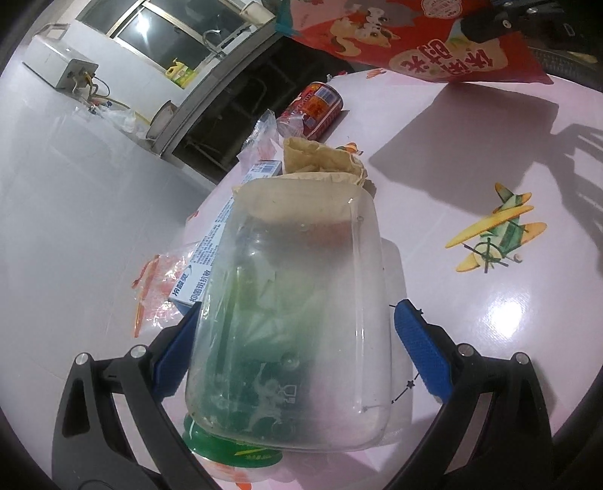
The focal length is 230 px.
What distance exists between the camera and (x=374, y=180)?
20.6 centimetres

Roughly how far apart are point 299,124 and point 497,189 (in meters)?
0.248

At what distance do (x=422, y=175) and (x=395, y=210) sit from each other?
0.039m

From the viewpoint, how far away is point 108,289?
0.300m

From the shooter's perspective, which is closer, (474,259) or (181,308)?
(474,259)

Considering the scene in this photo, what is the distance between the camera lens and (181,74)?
3.792 ft

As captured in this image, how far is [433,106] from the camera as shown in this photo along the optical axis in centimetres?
19.5

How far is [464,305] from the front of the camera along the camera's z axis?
4.13 inches

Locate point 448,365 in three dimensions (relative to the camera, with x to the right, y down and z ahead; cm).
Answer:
(5.0, 4.3, 6.0)

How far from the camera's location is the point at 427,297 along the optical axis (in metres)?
0.124

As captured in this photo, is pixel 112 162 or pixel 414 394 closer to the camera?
pixel 414 394

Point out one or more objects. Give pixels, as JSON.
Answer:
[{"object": "clear plastic container", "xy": [298, 309]}]

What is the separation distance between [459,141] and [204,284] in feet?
0.814

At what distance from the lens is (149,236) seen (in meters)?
0.511

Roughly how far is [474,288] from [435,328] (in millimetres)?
50

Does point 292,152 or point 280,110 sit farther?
point 280,110

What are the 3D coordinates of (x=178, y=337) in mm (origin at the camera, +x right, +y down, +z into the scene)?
(-51, 39, 78)

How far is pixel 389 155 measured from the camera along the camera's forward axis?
20.8 centimetres
